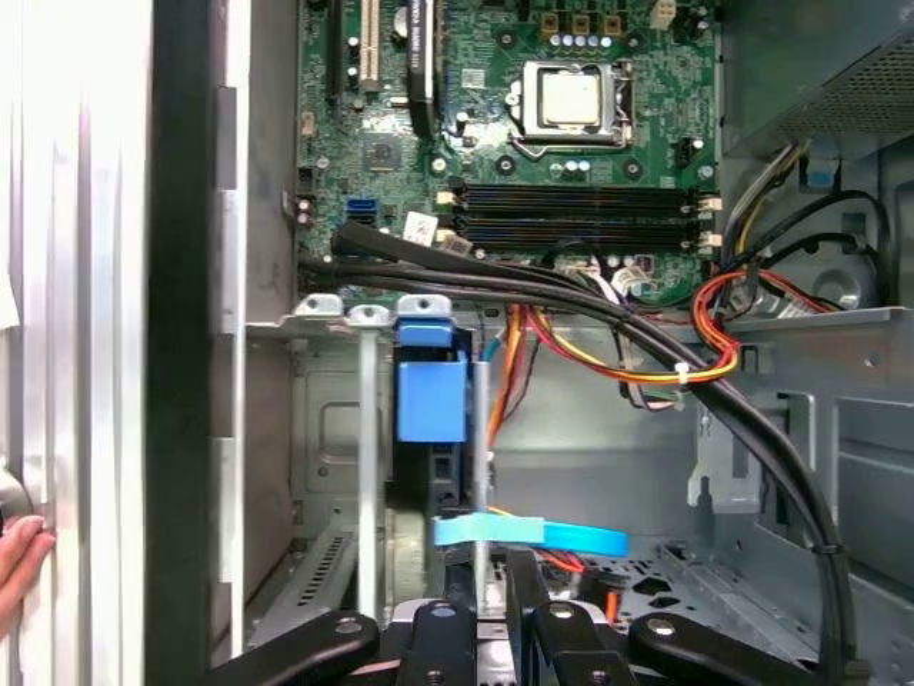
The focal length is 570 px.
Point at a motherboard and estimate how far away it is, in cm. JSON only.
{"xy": [500, 129], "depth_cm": 32.9}
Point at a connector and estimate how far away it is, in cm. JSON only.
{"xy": [664, 22], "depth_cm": 32.8}
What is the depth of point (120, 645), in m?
0.336
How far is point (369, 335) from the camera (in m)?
0.187
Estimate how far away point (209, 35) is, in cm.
16.8
